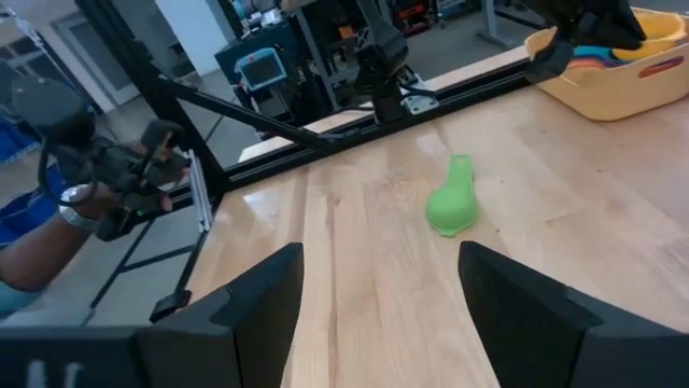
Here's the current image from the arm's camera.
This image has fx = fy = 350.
[INFO] the point at x=627, y=26 z distance from camera: 15.5 inches
[INFO] the point at x=665, y=157 camera range: 14.4 inches
[INFO] the point at x=69, y=46 observed depth: 172.1 inches
